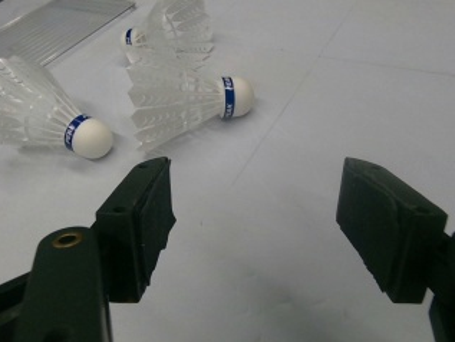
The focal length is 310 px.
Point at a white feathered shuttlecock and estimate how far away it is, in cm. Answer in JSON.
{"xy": [164, 36], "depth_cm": 23.4}
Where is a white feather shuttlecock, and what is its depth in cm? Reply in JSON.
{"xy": [178, 96], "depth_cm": 17.6}
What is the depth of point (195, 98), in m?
0.18
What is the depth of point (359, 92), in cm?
20.7
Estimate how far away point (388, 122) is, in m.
0.19
